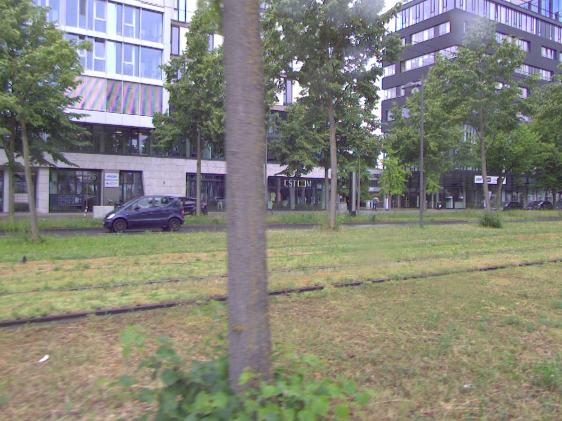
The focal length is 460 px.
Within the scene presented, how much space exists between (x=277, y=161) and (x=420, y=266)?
23.2ft

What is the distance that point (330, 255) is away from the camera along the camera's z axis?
10.1 metres

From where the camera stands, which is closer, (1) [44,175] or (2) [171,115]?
(2) [171,115]

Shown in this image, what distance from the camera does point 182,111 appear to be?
84.7 ft

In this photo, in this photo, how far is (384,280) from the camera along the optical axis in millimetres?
7448

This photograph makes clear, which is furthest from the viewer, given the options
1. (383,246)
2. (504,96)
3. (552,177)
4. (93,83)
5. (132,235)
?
(552,177)

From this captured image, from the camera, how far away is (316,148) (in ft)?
97.9

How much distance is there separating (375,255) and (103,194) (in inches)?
1196

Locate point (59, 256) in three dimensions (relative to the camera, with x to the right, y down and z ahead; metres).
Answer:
(-4.55, 0.92, 9.26)

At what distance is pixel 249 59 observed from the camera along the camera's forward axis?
94.0 inches

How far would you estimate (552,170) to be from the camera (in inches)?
1843

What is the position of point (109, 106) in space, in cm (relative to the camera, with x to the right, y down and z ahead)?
(-1324, -770, 3454)

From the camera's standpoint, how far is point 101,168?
36438 millimetres

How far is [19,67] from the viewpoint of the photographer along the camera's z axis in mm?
12218

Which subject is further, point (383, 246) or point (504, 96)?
point (504, 96)

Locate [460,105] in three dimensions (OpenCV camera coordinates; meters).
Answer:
(8.33, -4.70, 22.06)

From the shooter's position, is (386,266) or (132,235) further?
(132,235)

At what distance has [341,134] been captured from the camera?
31.7m

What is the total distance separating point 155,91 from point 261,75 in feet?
119

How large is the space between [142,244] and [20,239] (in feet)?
10.6

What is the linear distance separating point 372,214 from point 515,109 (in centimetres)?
975

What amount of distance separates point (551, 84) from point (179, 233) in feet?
81.1

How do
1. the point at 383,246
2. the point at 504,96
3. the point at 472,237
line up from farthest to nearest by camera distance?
the point at 504,96
the point at 472,237
the point at 383,246
